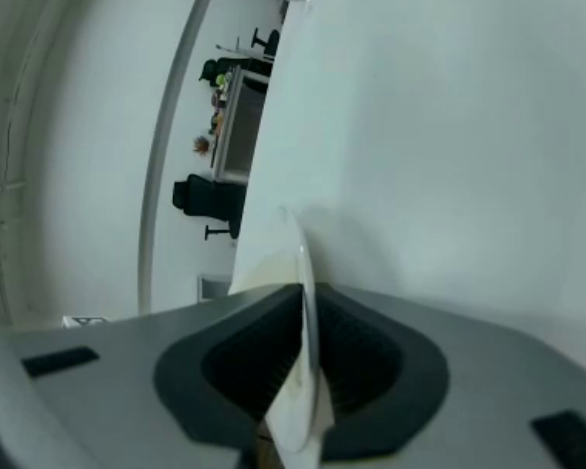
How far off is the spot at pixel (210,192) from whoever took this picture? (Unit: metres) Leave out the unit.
2.416
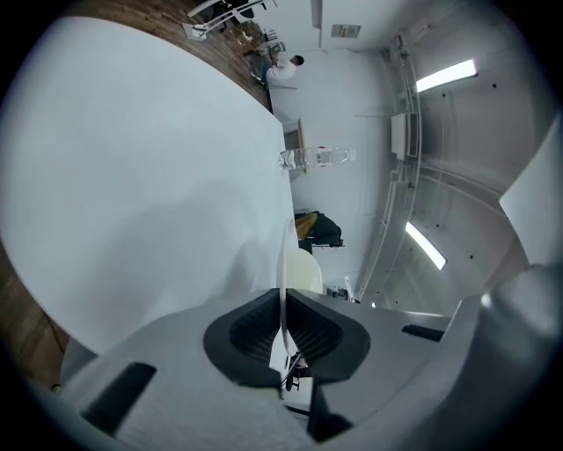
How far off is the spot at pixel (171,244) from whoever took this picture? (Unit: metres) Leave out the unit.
0.074
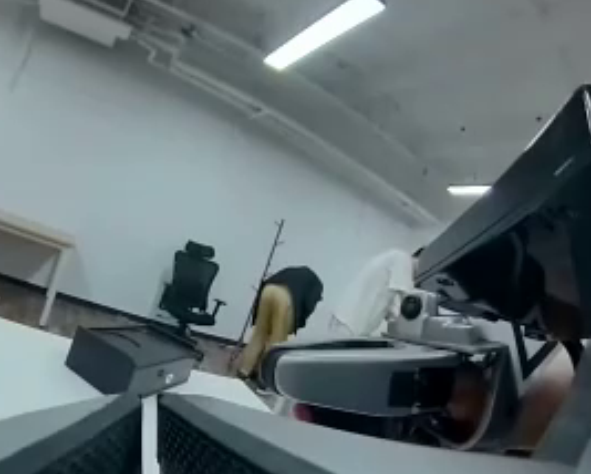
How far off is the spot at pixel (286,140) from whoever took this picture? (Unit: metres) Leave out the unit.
4.280
